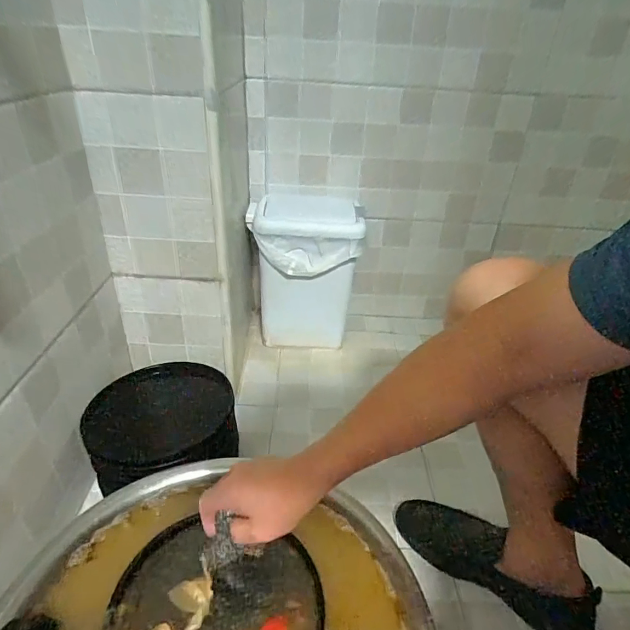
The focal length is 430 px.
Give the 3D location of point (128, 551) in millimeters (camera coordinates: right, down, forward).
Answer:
(-231, 294, 538)

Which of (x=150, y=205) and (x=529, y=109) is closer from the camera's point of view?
(x=150, y=205)

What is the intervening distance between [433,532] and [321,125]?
898mm

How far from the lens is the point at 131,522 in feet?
1.850

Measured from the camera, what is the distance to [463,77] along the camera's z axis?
3.377ft

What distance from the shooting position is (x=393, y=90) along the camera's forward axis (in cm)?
103.5

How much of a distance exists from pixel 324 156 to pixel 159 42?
0.467m

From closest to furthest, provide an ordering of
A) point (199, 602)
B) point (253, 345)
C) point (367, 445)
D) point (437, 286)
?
point (367, 445) < point (199, 602) < point (253, 345) < point (437, 286)

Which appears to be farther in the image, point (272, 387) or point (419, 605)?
point (272, 387)

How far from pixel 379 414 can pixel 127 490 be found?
0.377 m

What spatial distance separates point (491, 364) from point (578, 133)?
3.190 feet

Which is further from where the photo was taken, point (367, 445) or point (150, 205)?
point (150, 205)

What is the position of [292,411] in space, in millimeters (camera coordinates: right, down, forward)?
(-48, 209, 943)

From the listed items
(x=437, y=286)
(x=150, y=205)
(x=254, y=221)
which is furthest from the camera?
(x=437, y=286)

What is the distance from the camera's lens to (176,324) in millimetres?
856

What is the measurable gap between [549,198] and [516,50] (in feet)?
1.222

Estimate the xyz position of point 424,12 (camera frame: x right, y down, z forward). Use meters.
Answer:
(0.223, -0.618, 0.887)

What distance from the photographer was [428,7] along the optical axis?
2.898 feet

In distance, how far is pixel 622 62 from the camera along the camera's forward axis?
40.32 inches

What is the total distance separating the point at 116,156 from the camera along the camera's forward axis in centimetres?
68.5

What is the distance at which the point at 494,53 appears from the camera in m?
1.003

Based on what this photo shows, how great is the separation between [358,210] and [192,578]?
2.759 ft

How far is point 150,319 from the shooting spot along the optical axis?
84.5 centimetres
